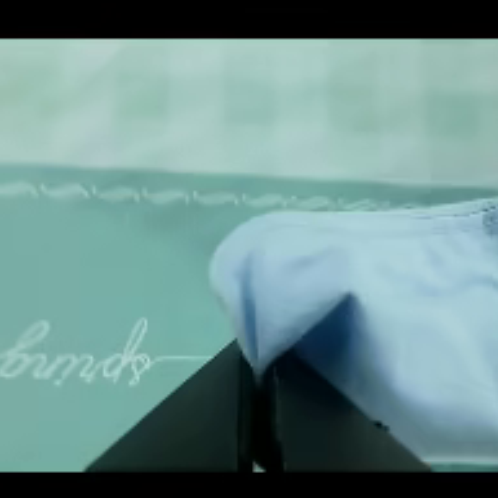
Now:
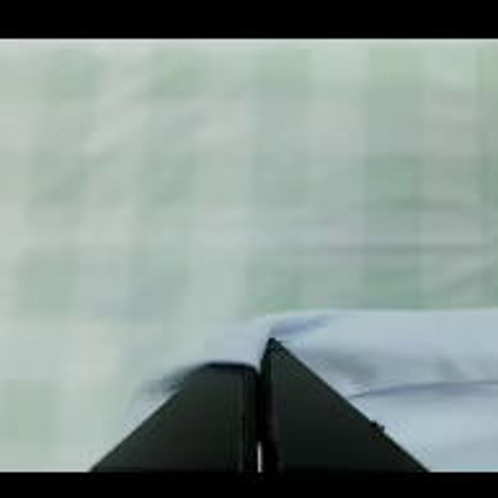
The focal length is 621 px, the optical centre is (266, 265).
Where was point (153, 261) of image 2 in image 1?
out of view
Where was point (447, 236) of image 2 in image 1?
out of view
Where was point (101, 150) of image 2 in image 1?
out of view
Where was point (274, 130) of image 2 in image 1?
out of view
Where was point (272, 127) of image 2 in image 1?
out of view
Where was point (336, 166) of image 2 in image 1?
out of view
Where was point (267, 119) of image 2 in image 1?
out of view
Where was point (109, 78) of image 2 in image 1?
out of view
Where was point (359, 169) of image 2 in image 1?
out of view
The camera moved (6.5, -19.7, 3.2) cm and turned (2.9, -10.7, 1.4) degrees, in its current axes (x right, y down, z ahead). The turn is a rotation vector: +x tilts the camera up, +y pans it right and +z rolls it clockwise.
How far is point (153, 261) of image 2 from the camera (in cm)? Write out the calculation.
Same point in image 1: out of view, so can't triangulate
Depth ≈ 42.8 cm
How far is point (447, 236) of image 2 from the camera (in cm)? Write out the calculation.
Same point in image 1: out of view, so can't triangulate
Depth ≈ 42.1 cm
